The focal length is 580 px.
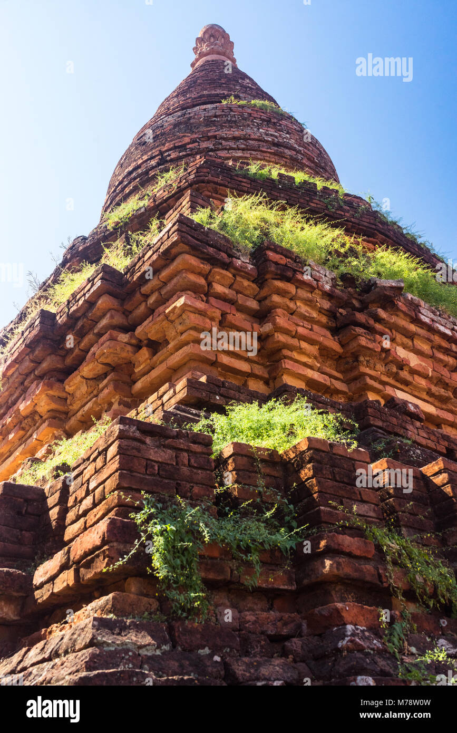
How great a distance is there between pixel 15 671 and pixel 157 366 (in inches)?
104

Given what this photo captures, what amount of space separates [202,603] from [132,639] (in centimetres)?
36

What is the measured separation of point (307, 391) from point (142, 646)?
104 inches

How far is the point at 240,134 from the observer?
9359 millimetres

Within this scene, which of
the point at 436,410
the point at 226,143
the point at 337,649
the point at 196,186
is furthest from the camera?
the point at 226,143

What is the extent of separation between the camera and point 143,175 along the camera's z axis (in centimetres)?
913

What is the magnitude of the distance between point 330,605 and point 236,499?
0.65 metres

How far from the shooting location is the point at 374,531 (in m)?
2.86

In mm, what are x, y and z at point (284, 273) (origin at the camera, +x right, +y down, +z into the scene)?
(489, -814, 5082)

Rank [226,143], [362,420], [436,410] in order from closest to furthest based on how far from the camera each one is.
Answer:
[362,420], [436,410], [226,143]

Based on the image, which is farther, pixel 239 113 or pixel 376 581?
pixel 239 113

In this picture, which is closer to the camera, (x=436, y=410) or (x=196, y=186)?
(x=436, y=410)

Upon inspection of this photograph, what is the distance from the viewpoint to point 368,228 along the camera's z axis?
7785 millimetres

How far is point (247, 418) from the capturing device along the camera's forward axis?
11.7 ft

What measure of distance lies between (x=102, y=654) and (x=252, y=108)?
9879mm

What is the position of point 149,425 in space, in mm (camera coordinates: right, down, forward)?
(-385, 288, 2846)

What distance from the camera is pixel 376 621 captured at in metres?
2.57

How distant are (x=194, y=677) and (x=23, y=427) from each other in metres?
4.39

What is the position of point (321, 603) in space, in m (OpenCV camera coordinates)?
(0.41, 1.06, 2.59)

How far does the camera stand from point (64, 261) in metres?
8.54

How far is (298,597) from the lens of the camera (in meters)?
2.72

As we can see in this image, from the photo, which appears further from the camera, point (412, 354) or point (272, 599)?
point (412, 354)

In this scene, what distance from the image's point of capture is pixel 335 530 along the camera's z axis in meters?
2.74
